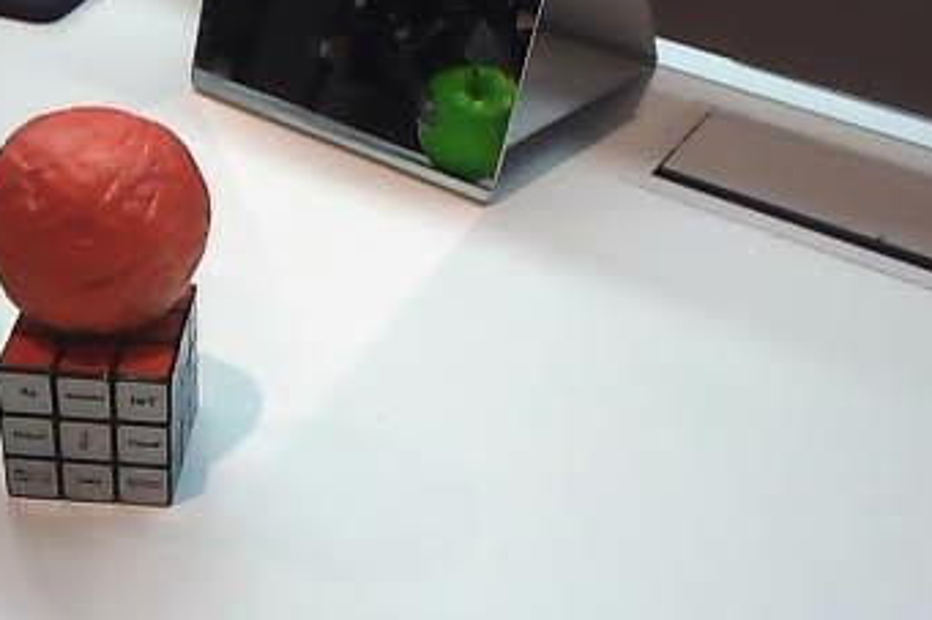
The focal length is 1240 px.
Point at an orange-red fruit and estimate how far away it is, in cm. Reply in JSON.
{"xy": [88, 214], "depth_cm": 38.5}
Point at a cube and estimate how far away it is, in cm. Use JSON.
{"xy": [97, 405], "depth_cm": 41.2}
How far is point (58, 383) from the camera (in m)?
0.41
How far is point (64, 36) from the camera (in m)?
0.74
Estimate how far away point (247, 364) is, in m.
0.51
